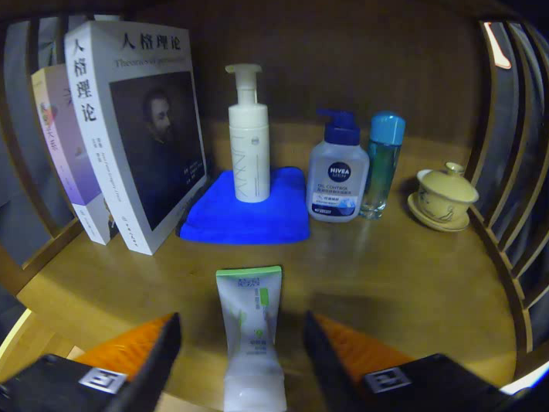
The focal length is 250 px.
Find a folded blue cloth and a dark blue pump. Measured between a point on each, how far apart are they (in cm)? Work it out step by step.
Folded blue cloth: at (249, 216), depth ≈ 26.0 cm
Dark blue pump: at (337, 178), depth ≈ 23.9 cm
Offset in the image plane ≈ 9.9 cm
Depth offset = 26.0 − 23.9 = 2.1 cm
Distance = √(offset in the image plane² + depth offset²) = √(9.9² + 2.1²) = 10.1 cm
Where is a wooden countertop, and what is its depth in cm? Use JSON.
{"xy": [396, 294], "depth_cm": 18.5}
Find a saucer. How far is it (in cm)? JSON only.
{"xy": [439, 226], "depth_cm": 23.3}
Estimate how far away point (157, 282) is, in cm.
21.9
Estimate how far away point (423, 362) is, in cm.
6.5
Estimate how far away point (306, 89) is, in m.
0.283
